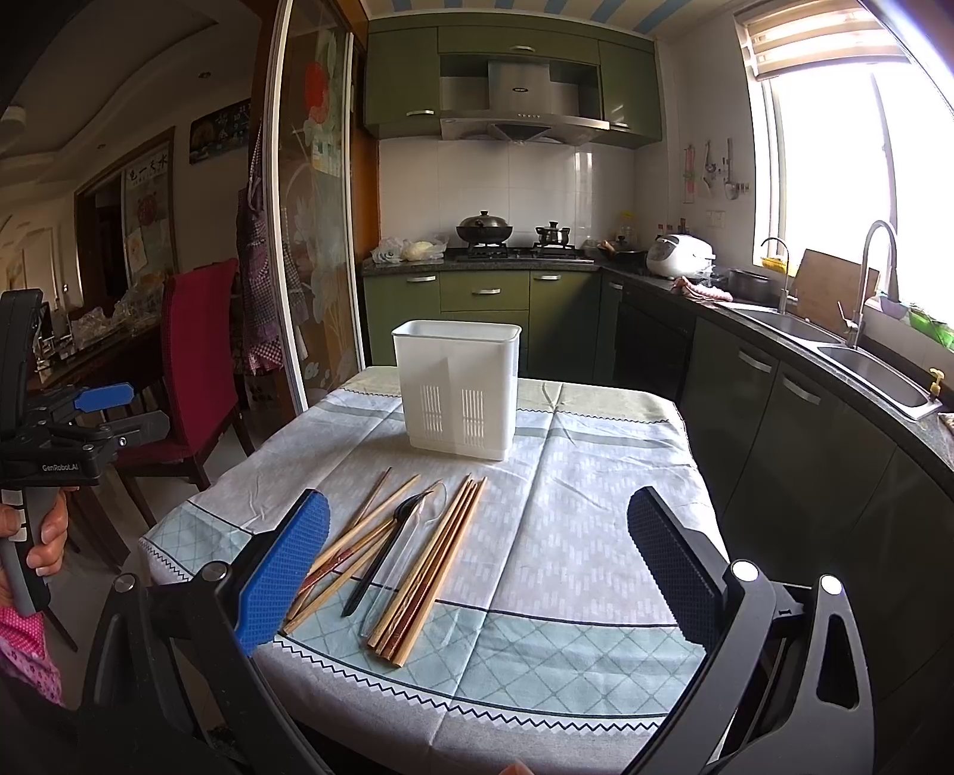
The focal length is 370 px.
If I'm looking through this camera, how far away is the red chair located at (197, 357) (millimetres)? 922 mm.
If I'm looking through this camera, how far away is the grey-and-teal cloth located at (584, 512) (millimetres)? 362 mm.
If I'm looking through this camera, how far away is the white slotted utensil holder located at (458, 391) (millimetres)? 419 mm.
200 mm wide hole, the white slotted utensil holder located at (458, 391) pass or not Yes.
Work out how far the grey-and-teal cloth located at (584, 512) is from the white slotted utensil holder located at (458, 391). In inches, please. 7.6 in.
